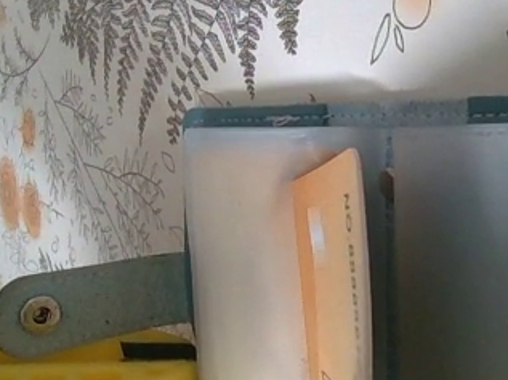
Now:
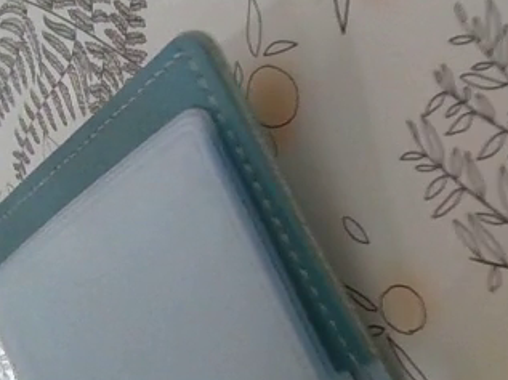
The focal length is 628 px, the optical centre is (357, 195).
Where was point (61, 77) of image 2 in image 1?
[210, 27]
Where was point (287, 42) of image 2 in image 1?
out of view
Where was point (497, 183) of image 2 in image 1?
out of view
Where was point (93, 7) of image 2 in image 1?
out of view
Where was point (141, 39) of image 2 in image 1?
out of view
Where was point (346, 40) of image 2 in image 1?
out of view
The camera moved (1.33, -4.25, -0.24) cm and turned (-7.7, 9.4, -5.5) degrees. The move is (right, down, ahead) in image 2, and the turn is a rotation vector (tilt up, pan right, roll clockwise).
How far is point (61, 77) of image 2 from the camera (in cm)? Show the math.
Match in image 1: (210, 27)
Lens distortion: small
Corrected for the turn = (210, 27) rotated by (7.7, -9.4, 5.5) degrees = (109, -100)
Parallax in y = -100 − 77 = -177 px
Pixels from centre = -100 − 195 = -295 px
Depth = (focal length × move down − pixels from centre × move ahead) ÷ parallax = (628 × (-4.25) − (-295) × (-0.24)) ÷ (-177) = (-2669 − 70.8) ÷ (-177) = -2739.8 ÷ (-177) = 15.5 cm
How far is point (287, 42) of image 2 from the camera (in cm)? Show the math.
Match in image 1: out of view, so can't triangulate
Estimated depth ≈ 10.6 cm
